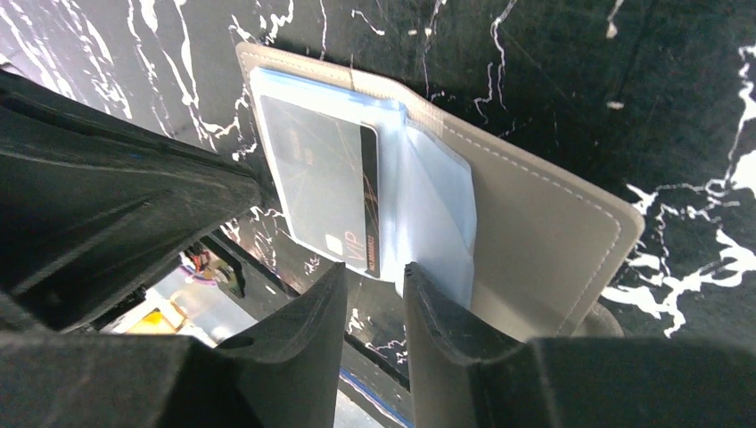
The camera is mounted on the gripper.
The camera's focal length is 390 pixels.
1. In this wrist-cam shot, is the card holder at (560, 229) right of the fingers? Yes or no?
yes
